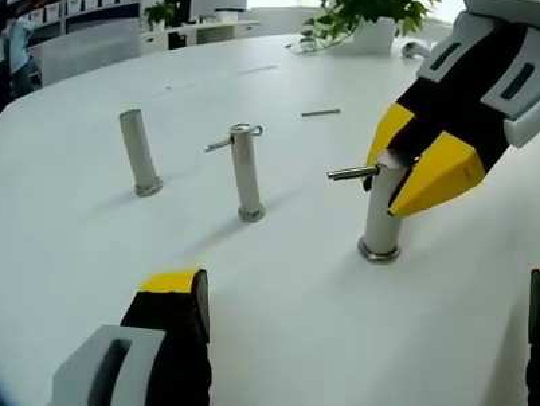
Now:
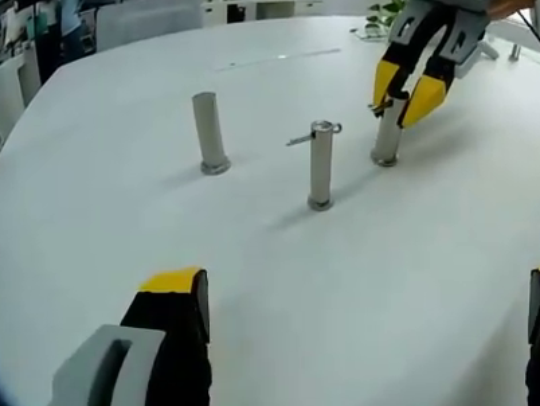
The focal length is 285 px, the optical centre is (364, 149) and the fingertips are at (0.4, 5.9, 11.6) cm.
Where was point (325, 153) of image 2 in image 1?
[246, 156]
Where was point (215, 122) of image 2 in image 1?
[142, 139]
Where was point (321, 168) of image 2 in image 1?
[246, 174]
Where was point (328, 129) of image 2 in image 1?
[245, 131]
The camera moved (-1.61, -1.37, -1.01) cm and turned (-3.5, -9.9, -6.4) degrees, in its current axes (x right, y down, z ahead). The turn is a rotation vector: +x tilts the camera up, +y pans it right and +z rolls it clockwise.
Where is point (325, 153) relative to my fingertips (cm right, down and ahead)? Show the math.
In image 1: (246, 156)
Lens distortion: too large to triangulate
Estimated depth ≈ 17.8 cm
Right of the camera = (x - centre x) × depth / focal length = (325 - 364) × 17.8 / 285 = -2.4 cm
Down from the camera = (y - centre y) × depth / focal length = (153 - 149) × 17.8 / 285 = 0.2 cm
From the fingertips = (right, down, depth) - fingertips = (-2.4, 0.2, 17.8) - (0.4, 5.9, 11.6) = (-2.8, -5.7, 6.2) cm
Would the fingertips close on that exact spot? no
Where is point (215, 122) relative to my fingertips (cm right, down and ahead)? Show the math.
In image 1: (142, 139)
Lens distortion: too large to triangulate
Estimated depth ≈ 19.9 cm
Right of the camera ≈ -11.5 cm
Down from the camera ≈ -2.1 cm
From the fingertips = (right, down, depth) - fingertips = (-11.5, -2.1, 19.9) - (0.4, 5.9, 11.6) = (-11.9, -8.0, 8.3) cm
Would the fingertips close on that exact spot? no
